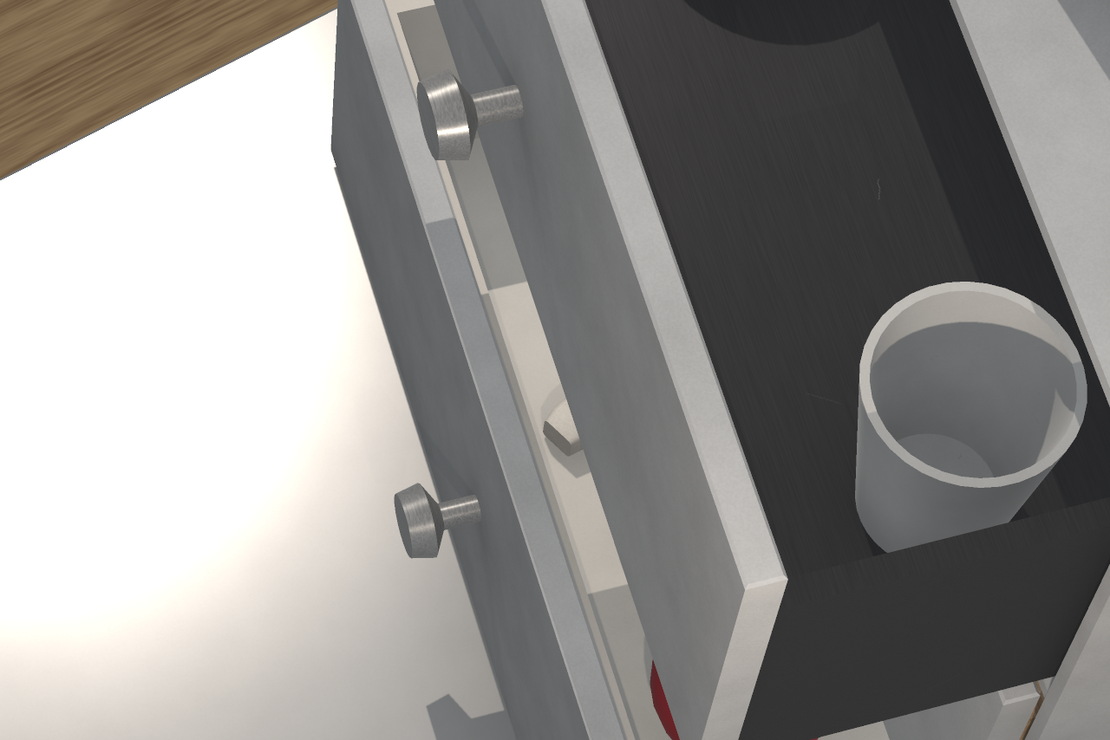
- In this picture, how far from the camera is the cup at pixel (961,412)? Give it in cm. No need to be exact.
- 123 cm
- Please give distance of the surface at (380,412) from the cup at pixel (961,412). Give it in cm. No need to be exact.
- 39 cm
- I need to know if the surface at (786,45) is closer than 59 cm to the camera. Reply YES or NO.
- NO
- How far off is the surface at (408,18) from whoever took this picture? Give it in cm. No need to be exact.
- 152 cm
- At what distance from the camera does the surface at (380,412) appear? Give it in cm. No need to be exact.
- 158 cm
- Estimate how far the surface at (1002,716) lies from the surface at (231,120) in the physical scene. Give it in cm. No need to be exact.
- 52 cm
